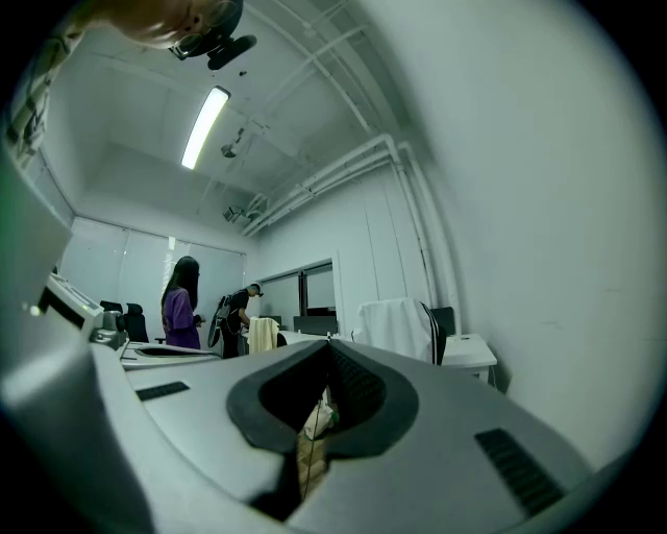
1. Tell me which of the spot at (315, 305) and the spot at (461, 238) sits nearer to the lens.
the spot at (461, 238)
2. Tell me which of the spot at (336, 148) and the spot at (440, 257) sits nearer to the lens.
the spot at (440, 257)
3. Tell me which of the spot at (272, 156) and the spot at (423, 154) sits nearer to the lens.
the spot at (423, 154)
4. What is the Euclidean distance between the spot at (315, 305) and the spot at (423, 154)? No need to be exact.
2.5 m
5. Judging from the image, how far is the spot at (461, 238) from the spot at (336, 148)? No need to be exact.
2.2 m
